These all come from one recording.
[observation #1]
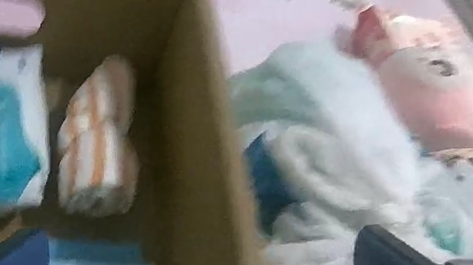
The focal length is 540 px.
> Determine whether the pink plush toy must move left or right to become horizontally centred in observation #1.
Left
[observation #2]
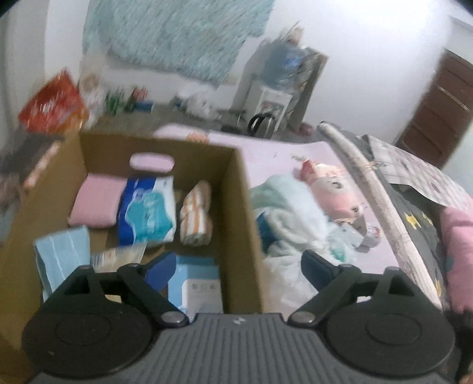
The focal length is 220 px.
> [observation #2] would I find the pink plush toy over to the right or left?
Right
